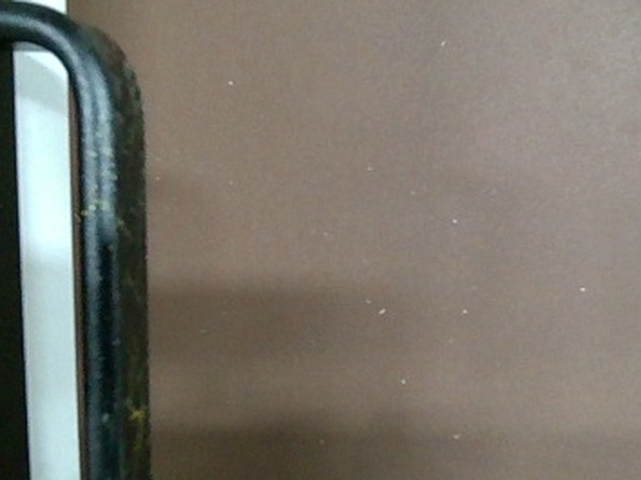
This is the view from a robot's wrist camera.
- handle (x, y): (107, 343)
- pixel (198, 249) or pixel (82, 44) in front: Pixel (82, 44).
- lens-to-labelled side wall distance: Not in this picture.
